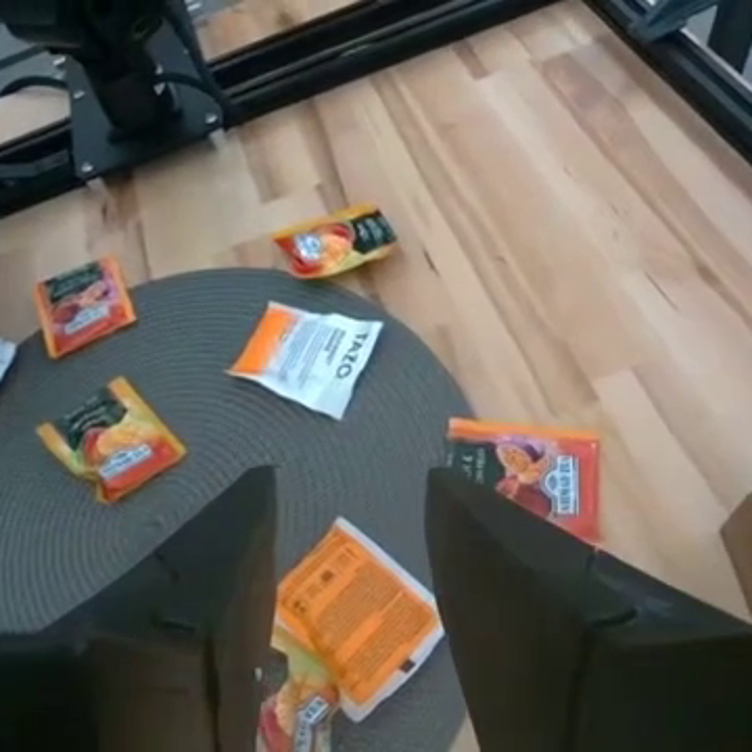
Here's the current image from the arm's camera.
> how far the grey disc at (3, 546) from the packet at (111, 439)
8.8 cm
> Can you estimate how wide the packet at (111, 439) actually is?
5.8 cm
